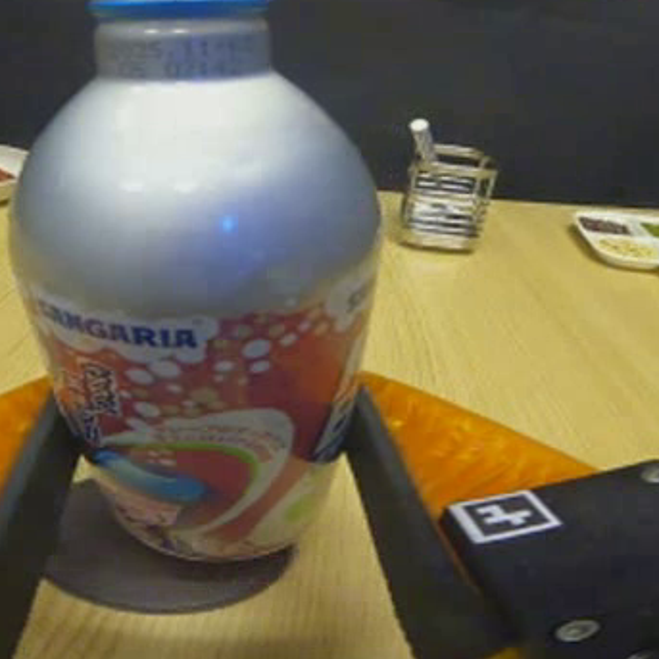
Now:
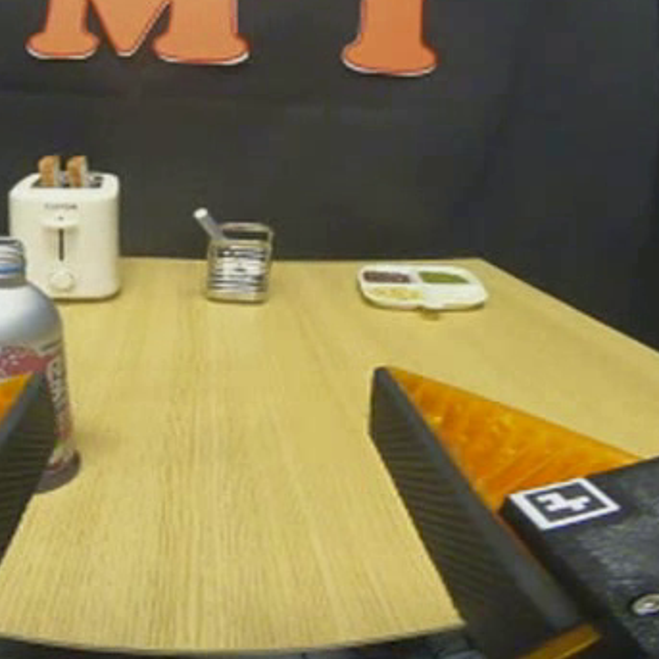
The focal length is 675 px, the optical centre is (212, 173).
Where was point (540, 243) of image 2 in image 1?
out of view
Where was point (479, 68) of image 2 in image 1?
out of view
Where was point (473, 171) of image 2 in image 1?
out of view
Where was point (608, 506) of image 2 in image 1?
on the gripper
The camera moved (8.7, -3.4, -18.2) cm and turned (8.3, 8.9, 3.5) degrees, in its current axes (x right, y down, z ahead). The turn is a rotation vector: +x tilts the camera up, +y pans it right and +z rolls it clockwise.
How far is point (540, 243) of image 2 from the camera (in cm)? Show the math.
Same point in image 1: out of view, so can't triangulate
Depth ≈ 95.6 cm
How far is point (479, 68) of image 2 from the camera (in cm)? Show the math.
Same point in image 1: out of view, so can't triangulate
Depth ≈ 94.8 cm
